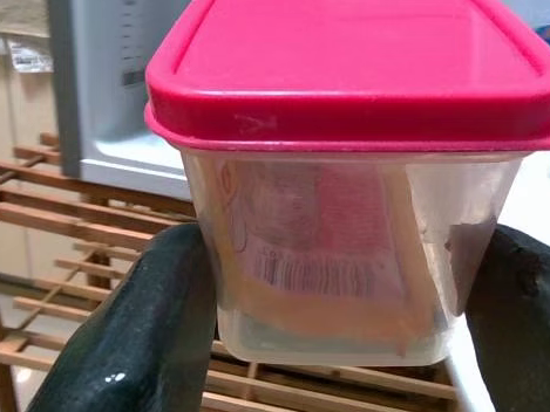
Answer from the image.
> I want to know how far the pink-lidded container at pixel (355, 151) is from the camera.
6.4 centimeters
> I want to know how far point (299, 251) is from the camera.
8.8 centimeters
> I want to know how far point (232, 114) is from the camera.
6.4 centimeters
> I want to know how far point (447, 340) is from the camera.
10.2 centimeters
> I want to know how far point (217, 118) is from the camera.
6.5 centimeters
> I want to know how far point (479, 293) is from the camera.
9.4 centimeters
